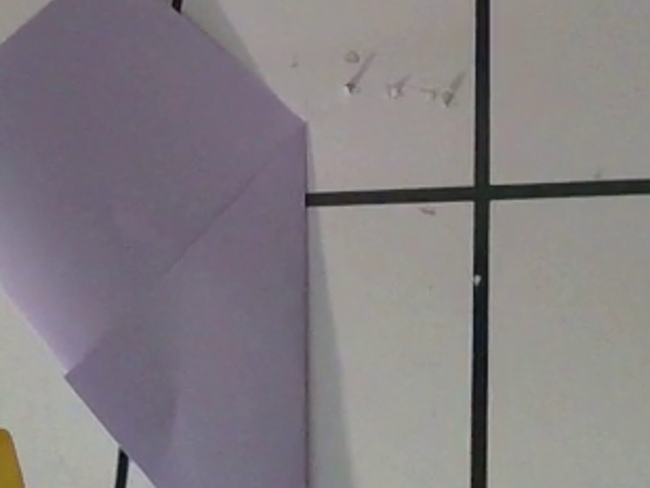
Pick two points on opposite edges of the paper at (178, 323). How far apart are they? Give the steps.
True size ≈ 7.9 cm
Endpoints: (82, 401), (305, 222)
Apparent size = sqrt((305 - 82)^2 + (401 - 222)^2) = 286 px
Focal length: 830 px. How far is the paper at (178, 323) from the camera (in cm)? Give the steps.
Depth = focal length * true size / apparent size = 830 * 7.9 / 286 = 22.9 cm
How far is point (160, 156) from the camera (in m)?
0.255
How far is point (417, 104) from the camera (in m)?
0.225
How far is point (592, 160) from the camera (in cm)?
20.2
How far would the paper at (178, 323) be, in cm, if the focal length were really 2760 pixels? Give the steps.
Depth = focal length * true size / apparent size = 2760 * 7.9 / 286 = 76.2 cm
